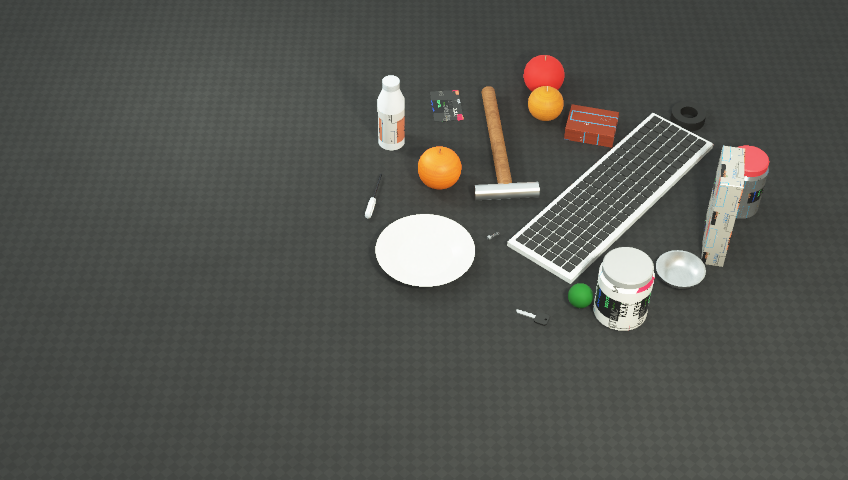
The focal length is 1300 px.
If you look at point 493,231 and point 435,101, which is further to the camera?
point 435,101

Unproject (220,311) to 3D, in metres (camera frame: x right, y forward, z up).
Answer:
(-0.323, 2.062, -0.113)

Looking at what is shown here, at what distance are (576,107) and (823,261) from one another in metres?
0.521

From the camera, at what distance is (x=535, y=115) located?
2.364 m

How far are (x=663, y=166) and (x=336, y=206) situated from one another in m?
0.577

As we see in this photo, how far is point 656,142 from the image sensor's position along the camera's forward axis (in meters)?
2.324

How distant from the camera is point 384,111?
2265 millimetres

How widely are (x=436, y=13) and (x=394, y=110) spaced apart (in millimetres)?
425

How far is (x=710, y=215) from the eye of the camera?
2.103 m

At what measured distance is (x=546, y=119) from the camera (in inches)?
93.03

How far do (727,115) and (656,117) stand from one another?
0.462ft

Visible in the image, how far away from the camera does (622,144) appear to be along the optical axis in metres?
2.320

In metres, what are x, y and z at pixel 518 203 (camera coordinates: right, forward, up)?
(0.163, 2.238, 0.063)

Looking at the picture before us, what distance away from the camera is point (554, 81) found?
2394mm

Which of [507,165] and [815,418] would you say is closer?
[815,418]

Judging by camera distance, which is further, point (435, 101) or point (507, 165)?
point (435, 101)

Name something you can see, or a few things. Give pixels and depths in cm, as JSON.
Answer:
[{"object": "hammer", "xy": [500, 159], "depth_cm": 227.7}, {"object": "card", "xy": [446, 106], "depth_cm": 241.1}]

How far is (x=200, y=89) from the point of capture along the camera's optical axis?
2438 mm
